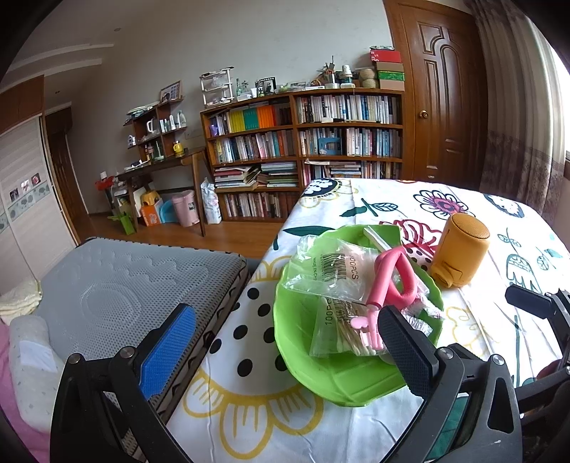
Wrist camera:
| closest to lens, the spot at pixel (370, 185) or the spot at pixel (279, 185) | the spot at pixel (370, 185) |
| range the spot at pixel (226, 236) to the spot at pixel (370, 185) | 5.0 feet |
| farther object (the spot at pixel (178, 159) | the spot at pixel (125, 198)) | the spot at pixel (125, 198) |
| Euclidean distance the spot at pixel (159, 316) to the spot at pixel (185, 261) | 1.0 feet |
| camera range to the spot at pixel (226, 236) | 6.1 feet |
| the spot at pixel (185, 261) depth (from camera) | 3.0 feet |
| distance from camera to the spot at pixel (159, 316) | 2.1 feet |
